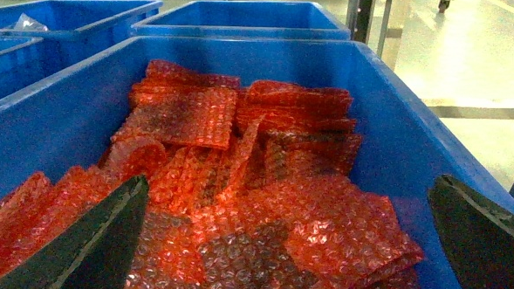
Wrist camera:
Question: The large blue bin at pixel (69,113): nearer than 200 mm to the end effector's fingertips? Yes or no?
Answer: No.

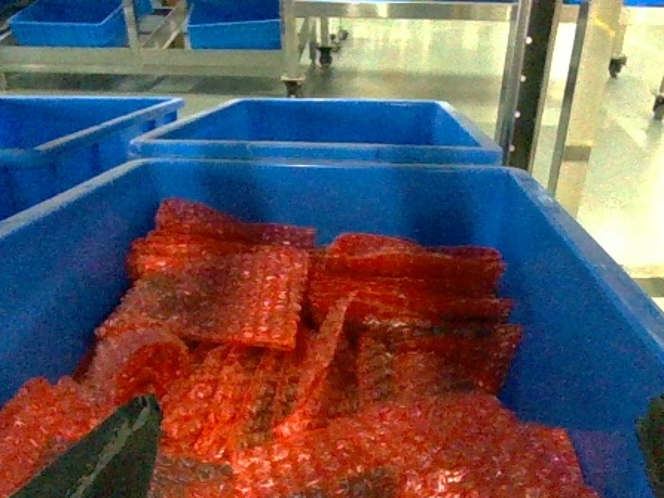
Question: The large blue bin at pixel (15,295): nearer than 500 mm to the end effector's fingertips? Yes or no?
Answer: Yes.

